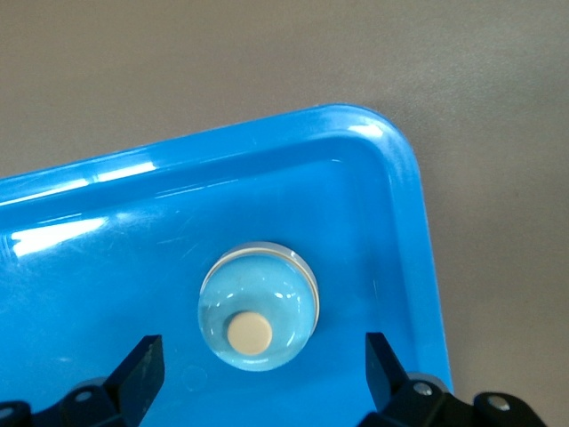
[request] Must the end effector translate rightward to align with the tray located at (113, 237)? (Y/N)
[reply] N
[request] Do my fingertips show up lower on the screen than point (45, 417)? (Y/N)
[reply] N
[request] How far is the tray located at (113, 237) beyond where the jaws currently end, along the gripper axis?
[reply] ~3.5 centimetres
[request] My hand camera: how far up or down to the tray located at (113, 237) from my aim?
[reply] 4.3 centimetres up
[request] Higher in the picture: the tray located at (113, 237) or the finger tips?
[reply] the tray located at (113, 237)
